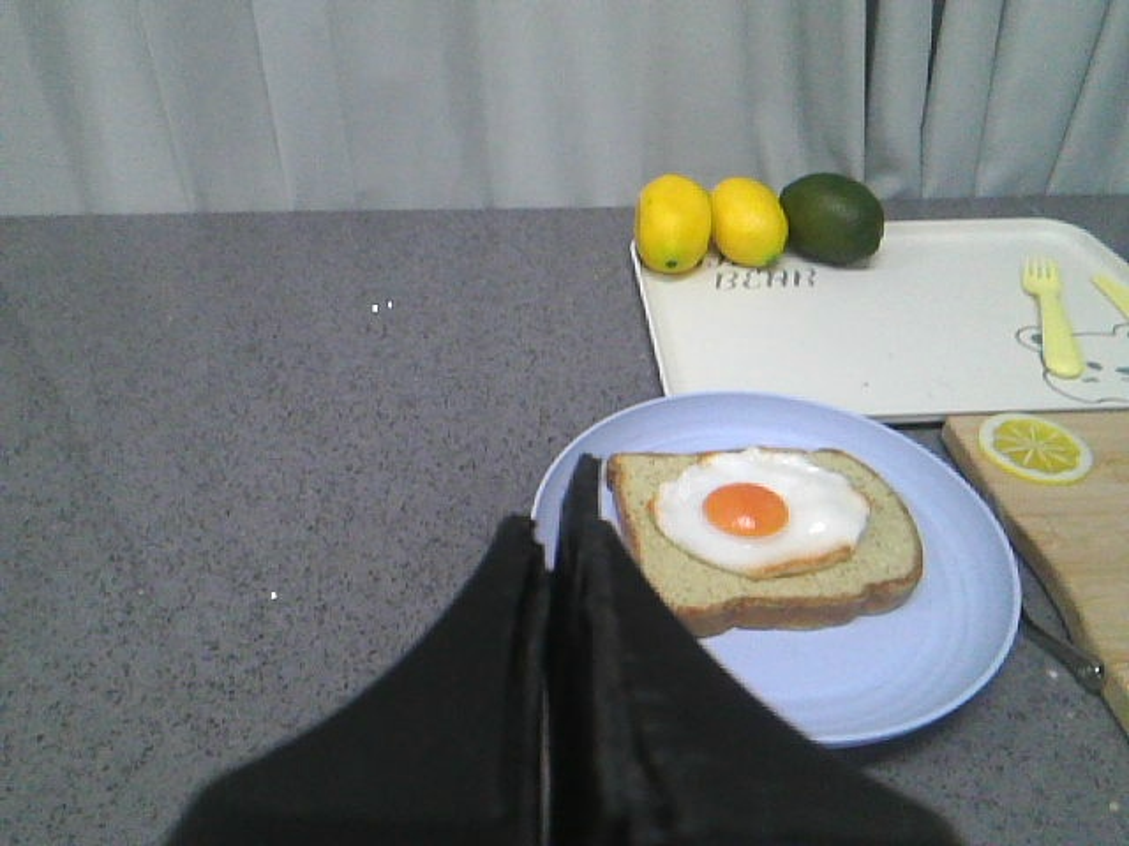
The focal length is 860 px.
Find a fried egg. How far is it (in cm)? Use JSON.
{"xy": [762, 515], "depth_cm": 41.8}
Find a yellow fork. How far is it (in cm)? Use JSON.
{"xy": [1055, 316], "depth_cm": 61.2}
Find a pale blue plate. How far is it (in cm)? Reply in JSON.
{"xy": [935, 653], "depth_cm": 39.0}
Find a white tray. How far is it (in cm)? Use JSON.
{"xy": [882, 335], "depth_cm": 61.0}
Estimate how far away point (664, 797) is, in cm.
6.0
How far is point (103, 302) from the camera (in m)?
0.666
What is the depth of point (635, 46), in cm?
72.3
